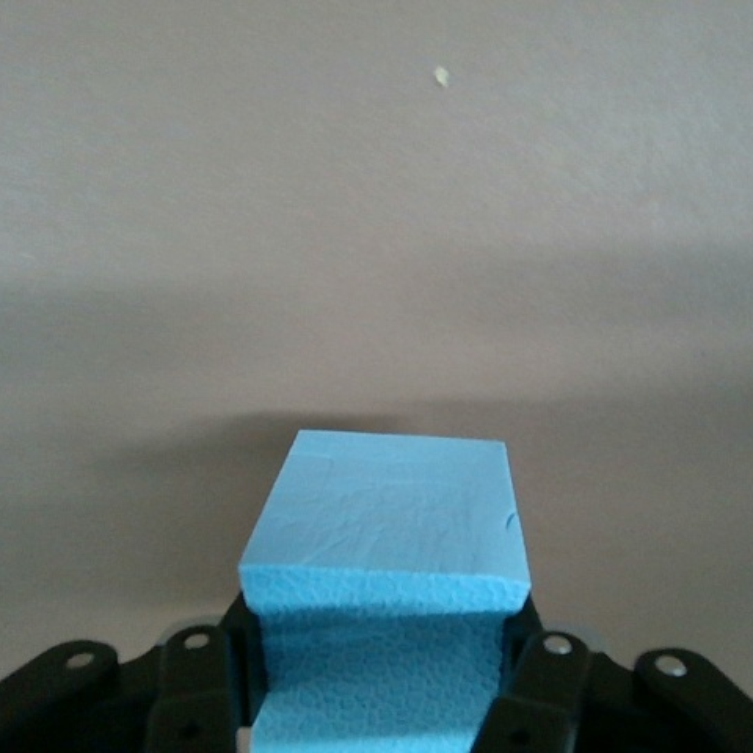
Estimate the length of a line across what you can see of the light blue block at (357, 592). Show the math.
Actual span ≈ 6.1 cm
Edge pixels: (243, 592), (527, 592)
Apparent span = 527 - 243 = 284 px
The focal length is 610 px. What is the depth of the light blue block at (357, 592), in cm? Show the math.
Distance = focal length × actual span / apparent span = 610 × 6.1 / 284 = 13.1 cm
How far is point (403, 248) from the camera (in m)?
0.218
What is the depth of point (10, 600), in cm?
22.7
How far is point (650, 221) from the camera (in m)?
0.229
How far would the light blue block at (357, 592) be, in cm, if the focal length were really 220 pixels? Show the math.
Distance = focal length × actual span / apparent span = 220 × 6.1 / 284 = 4.7 cm
